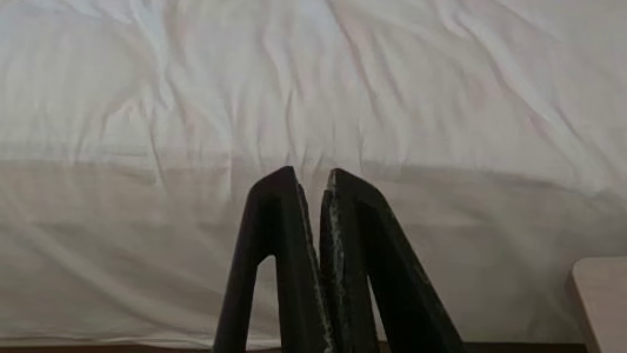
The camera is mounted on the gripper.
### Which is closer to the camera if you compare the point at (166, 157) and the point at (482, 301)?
point at (166, 157)

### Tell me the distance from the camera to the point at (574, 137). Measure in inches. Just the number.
26.2

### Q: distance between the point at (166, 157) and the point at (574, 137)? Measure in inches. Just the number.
13.7

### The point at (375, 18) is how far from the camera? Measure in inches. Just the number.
28.9

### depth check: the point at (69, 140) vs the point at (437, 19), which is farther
point at (437, 19)

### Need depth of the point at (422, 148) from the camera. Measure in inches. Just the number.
25.3

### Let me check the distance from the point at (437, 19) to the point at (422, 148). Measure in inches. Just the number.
6.4

